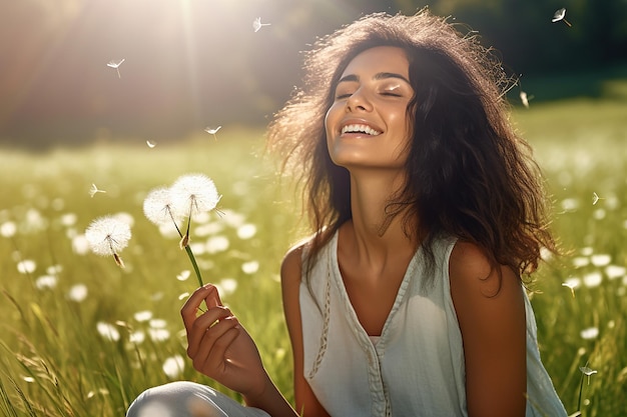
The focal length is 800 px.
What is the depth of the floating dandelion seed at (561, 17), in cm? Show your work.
Edge pixels: (551, 22), (570, 22)
Actual size ≈ 4.1 cm
Size in pixels = 570 - 551 = 19 px
Distance from the camera = focal length · actual size / size in pixels = 800 · 4.1 / 19 = 172.6 cm
